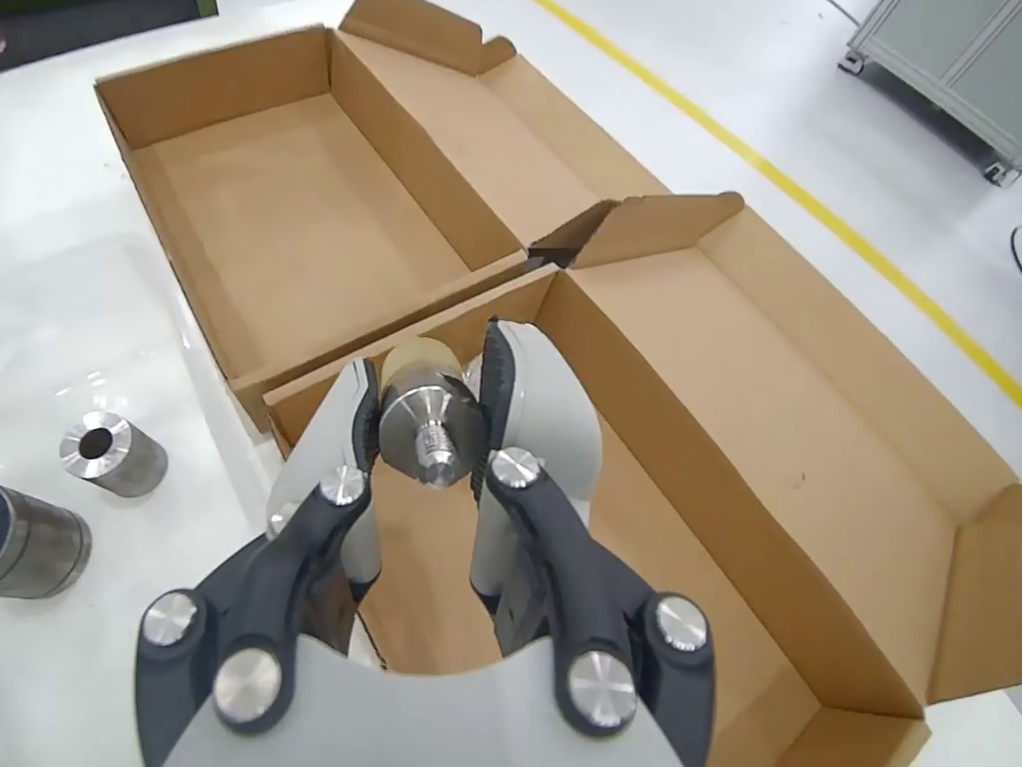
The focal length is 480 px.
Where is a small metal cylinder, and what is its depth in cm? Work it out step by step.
Location: (104, 451)
Edge pixels: (66, 432), (164, 474)
Size in the image = √((164 - 66)² + (474 - 432)²) = 107 px
True size ≈ 5.7 cm
Distance from the camera = focal length × true size / size in the image = 480 × 5.7 / 107 = 25.6 cm
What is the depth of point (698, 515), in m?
0.301
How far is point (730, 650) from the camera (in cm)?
27.7
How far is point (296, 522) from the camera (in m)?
0.082
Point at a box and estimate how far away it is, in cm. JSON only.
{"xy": [328, 186], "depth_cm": 42.2}
